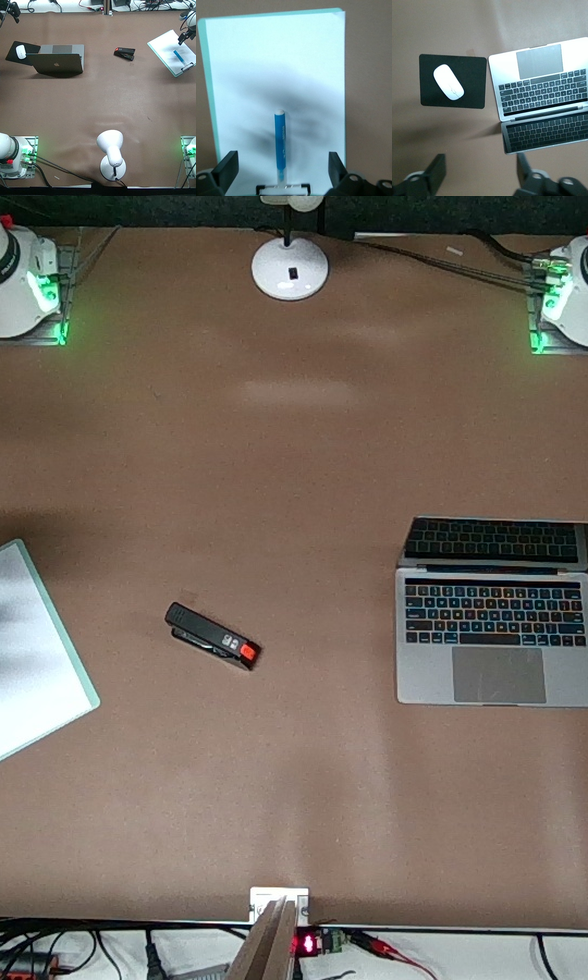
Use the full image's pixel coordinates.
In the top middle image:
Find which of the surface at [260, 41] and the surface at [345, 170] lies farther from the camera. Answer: the surface at [260, 41]
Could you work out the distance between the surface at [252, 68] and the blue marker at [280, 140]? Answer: around 12.2 cm
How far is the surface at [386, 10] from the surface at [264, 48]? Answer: around 18.9 cm
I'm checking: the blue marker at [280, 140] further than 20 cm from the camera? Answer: yes
